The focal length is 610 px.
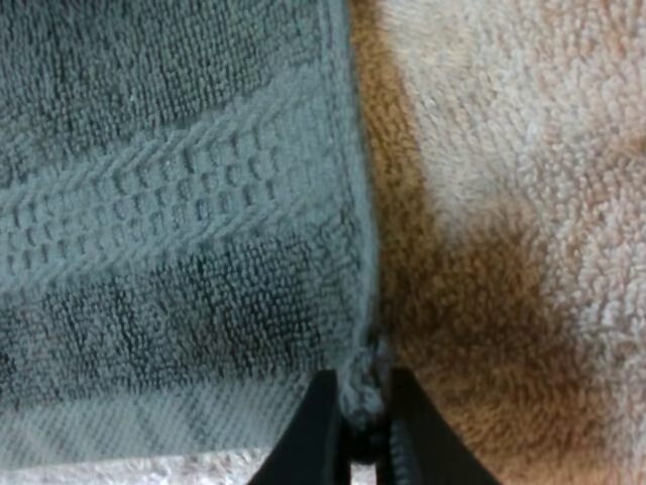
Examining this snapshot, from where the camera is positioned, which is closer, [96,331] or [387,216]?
[387,216]

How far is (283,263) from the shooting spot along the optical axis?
13.3 centimetres

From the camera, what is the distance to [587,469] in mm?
126

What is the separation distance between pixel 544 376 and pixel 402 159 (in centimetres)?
5.3

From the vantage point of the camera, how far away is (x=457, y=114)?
0.407ft

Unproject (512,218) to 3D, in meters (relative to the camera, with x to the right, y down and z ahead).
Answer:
(0.038, -0.007, 0.128)

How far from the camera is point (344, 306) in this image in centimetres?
13.1

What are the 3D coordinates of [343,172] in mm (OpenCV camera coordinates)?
(3, -17, 127)

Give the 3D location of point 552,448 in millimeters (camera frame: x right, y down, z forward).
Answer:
(45, 40, 125)

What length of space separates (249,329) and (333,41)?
6.5 centimetres

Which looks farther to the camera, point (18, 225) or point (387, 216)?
point (18, 225)

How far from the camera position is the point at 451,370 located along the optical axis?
12.8cm

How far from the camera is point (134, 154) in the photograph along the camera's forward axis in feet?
0.47

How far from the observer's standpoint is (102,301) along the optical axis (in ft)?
0.49

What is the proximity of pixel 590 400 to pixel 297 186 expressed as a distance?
76 mm

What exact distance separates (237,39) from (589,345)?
99 millimetres

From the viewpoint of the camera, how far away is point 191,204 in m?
0.14

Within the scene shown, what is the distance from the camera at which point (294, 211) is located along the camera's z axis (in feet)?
0.43

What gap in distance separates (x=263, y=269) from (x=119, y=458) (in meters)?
0.07

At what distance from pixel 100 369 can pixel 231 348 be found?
1.50 inches
